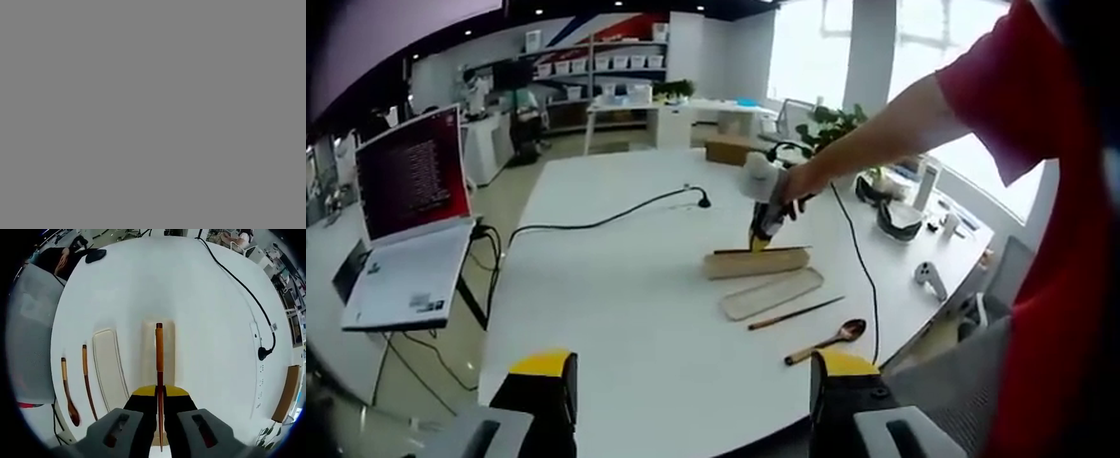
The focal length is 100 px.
The z-distance from the camera to the pale lid at (108, 367) is 16.4 cm.
The white table at (157, 286) sits 19.6 cm from the camera.
In camera coordinates, the spot at pixel (149, 389) has a depth of 9.5 cm.
In this image, the depth of the spot at pixel (142, 271) is roughly 20.7 cm.
The direct distance between the pale lid at (108, 367) and the white table at (157, 286) works out to 19.1 cm.
Straight-line distance, the orange-brown chopstick at (159, 350) to the spot at pixel (145, 345): 5.2 cm.
When the spot at pixel (119, 409) and the orange-brown chopstick at (159, 350) are compared by distance to the camera, the closer is the spot at pixel (119, 409).
